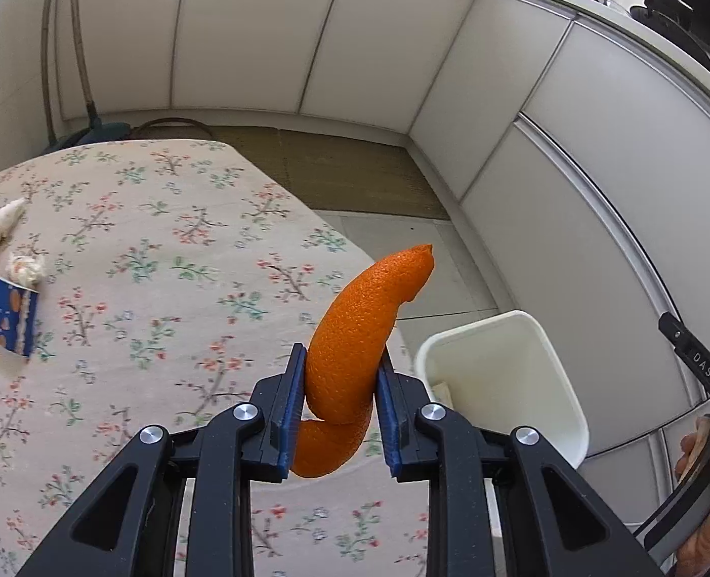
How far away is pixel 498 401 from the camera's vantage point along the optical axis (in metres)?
0.428

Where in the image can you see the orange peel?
[349, 352]

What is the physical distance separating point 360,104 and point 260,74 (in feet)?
1.088

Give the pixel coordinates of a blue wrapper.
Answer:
[0, 314]

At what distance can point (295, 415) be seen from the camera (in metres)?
0.083

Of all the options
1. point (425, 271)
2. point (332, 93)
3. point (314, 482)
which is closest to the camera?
point (425, 271)

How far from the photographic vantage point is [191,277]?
250 millimetres

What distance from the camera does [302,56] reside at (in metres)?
0.688

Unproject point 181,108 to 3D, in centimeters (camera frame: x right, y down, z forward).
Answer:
(-50.7, -52.9, 70.1)

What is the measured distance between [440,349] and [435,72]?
3.042ft

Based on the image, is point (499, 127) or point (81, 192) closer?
point (81, 192)

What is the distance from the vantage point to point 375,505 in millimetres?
194

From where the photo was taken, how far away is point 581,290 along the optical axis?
1.635 feet

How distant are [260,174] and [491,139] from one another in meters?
0.609

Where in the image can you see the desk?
(165,260)

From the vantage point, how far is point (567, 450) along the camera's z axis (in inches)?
11.74

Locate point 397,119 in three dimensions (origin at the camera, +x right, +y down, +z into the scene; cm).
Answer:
(15.0, -57.6, 95.5)

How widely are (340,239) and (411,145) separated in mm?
887

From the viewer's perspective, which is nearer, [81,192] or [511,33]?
[81,192]

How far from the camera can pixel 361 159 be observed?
955 millimetres
